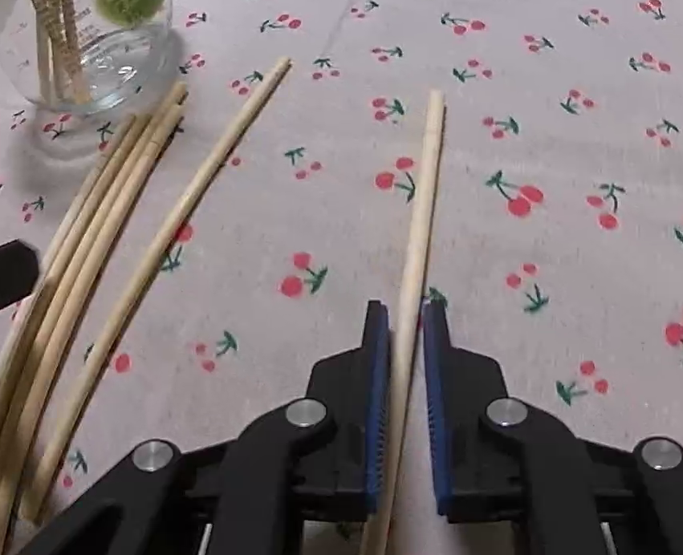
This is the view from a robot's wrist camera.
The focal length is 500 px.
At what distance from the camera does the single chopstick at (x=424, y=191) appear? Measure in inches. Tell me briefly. From the viewpoint of this photo, the single chopstick at (x=424, y=191) is 6 inches away.
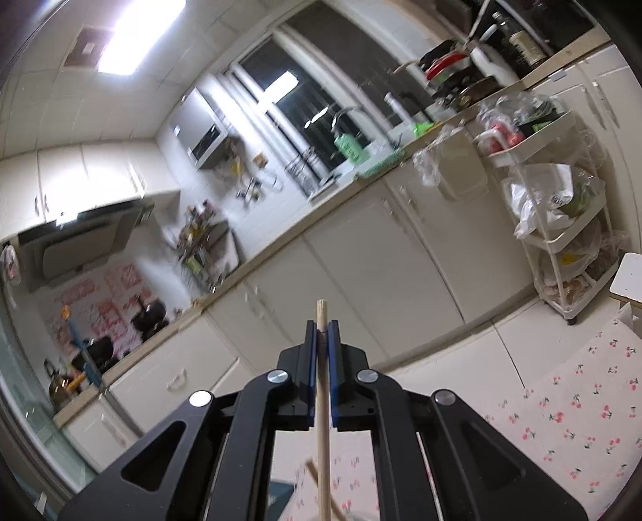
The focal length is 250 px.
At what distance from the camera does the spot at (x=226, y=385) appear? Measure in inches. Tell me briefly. From the viewpoint of this photo, the spot at (x=226, y=385) is 44 inches away.
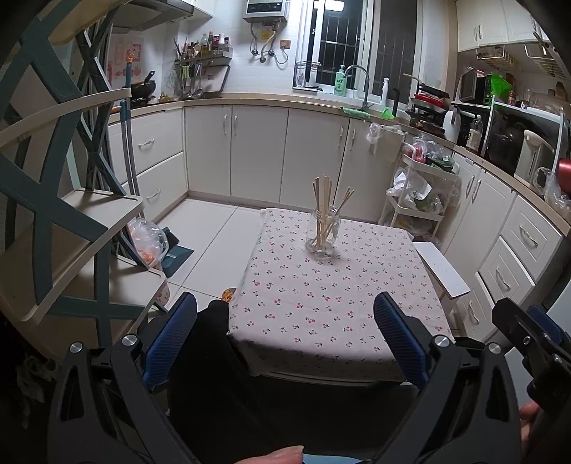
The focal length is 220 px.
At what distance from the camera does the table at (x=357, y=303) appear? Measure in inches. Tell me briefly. From the viewpoint of this photo, the table at (x=357, y=303) is 19 inches away.
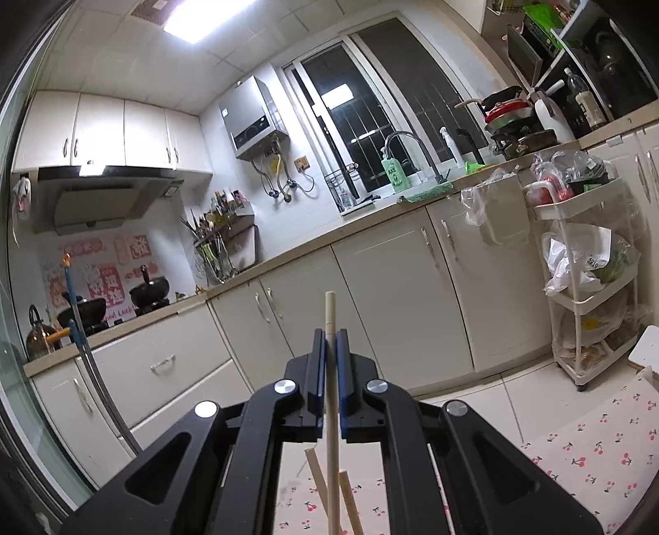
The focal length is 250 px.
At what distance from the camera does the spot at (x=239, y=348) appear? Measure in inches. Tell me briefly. From the viewpoint of this photo, the spot at (x=239, y=348) is 49 inches away.
